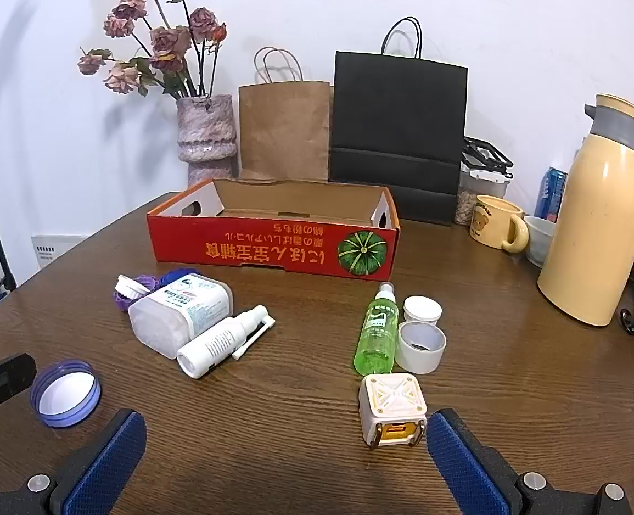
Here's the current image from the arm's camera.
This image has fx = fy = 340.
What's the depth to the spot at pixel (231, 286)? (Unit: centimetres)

It's about 38.4 cm away.

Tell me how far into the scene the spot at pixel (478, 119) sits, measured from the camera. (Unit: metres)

Around 0.642 m.

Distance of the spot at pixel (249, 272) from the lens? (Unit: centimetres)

Depth: 41.6 cm.

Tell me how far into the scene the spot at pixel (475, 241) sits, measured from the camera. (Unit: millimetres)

574 mm.

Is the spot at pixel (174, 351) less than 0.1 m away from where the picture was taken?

nope

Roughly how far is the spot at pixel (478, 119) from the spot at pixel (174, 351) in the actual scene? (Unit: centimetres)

roughly 72.7 cm

